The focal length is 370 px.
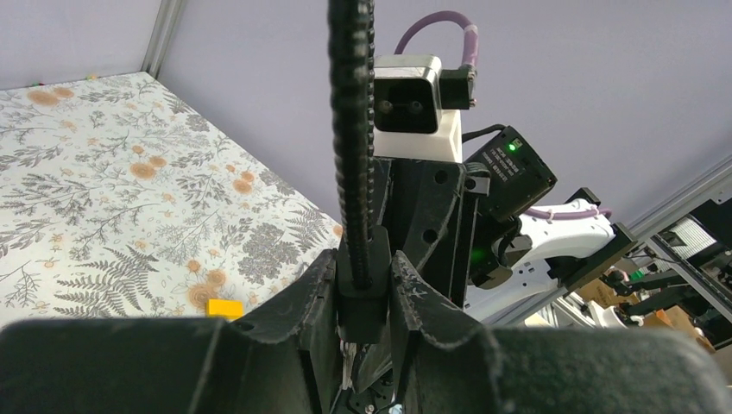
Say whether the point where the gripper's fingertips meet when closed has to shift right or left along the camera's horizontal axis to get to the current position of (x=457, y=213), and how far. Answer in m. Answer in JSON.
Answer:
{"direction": "right", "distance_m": 0.052}

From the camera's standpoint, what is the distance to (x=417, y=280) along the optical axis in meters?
0.107

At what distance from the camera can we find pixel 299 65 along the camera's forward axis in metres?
0.774

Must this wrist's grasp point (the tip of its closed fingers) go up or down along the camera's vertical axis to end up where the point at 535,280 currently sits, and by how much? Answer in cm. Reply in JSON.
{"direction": "down", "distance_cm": 7.9}

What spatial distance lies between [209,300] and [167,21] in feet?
2.060

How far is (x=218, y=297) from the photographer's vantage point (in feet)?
1.851

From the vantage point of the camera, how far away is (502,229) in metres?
0.316

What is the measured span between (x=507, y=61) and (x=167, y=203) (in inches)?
25.55

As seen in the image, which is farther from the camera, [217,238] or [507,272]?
[217,238]

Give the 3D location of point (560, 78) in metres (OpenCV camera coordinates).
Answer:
(0.343, -0.235, 0.655)

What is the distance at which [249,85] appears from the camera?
82.5 cm

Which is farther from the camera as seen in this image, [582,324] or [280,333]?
[582,324]

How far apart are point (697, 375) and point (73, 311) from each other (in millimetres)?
567

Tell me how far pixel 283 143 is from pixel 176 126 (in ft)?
0.739

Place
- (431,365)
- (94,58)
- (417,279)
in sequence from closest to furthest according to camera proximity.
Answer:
(431,365) → (417,279) → (94,58)

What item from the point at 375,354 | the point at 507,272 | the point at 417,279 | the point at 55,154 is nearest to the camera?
the point at 417,279

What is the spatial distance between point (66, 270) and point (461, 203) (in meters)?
0.512

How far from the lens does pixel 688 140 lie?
0.642 meters

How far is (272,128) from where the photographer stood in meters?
0.855

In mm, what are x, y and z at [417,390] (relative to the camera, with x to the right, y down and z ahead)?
(9, 33, 69)

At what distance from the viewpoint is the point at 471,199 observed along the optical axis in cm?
21.8

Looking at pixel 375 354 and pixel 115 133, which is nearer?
pixel 375 354

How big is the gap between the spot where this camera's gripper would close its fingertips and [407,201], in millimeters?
72

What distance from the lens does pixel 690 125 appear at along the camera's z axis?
632mm

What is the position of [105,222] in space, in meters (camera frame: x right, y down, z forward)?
(-0.384, 0.018, 0.539)

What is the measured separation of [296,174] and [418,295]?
818 mm

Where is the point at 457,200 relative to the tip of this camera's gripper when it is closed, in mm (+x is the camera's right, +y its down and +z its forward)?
(51, -24, 53)
